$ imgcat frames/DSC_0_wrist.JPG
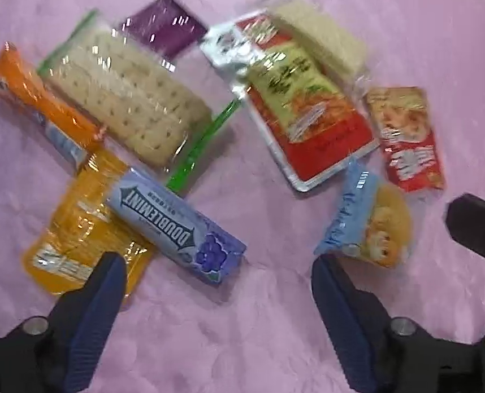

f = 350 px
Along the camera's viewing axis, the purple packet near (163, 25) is 8.4in out.
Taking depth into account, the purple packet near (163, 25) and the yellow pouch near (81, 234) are 5.8in apart.
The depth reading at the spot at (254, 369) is 7.0in.
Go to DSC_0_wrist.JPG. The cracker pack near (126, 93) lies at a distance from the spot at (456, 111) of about 10.6in.
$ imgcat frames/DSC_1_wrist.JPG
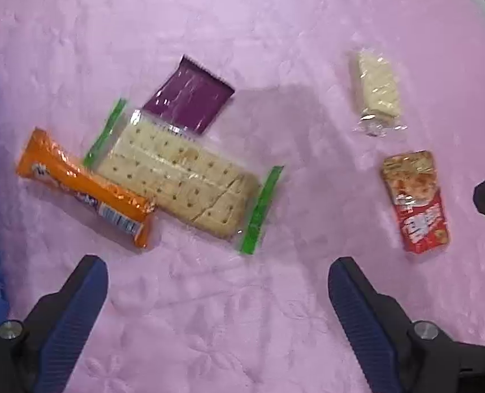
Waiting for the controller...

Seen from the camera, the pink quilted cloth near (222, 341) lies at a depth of 8.5in.
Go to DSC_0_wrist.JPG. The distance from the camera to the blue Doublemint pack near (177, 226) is 7.0in.
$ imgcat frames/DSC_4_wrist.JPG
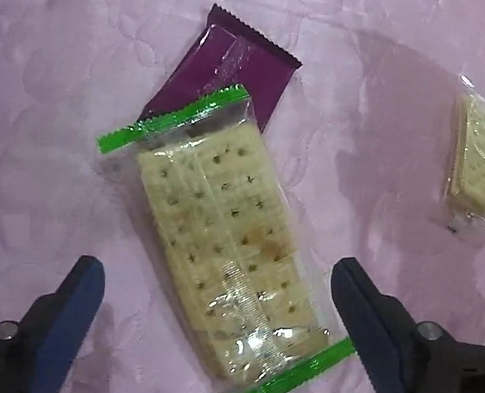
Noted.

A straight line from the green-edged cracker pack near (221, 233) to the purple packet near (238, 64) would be 3.0in long.
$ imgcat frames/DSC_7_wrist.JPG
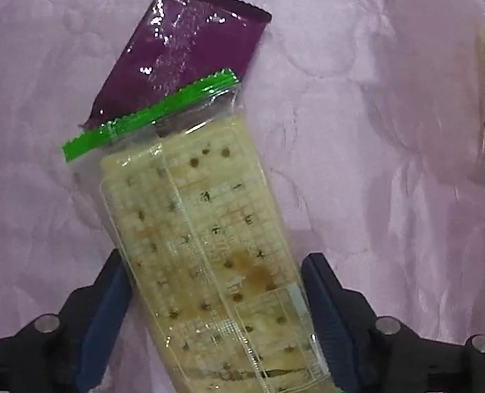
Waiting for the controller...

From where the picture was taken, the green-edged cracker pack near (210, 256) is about 4.1in away.
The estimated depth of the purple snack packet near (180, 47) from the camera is 4.6in.
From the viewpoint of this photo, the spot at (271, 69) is 4.8in away.
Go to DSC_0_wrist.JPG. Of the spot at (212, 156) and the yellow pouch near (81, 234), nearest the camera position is the yellow pouch near (81, 234).
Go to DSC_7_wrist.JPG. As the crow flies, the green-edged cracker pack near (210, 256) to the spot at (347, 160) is 2.3in.
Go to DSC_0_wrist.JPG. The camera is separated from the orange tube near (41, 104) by 6.5in.
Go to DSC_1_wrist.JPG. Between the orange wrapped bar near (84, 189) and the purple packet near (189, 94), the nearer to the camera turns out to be the orange wrapped bar.
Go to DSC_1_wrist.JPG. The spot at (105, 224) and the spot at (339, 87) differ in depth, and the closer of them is the spot at (105, 224).
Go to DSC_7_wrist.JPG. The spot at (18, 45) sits 4.5in from the camera.
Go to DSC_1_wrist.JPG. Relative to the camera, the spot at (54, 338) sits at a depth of 2.8in.
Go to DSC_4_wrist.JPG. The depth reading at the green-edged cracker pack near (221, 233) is 5.3in.
